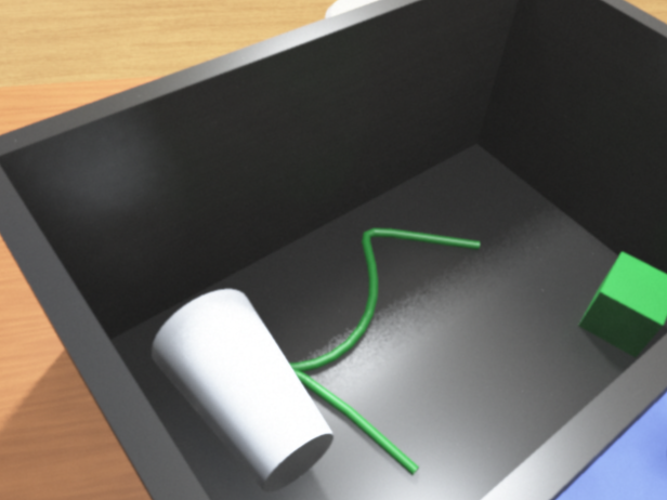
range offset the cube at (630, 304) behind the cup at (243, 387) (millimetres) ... 64
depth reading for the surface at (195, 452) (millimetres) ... 372
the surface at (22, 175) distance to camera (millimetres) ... 296
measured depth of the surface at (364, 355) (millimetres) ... 417
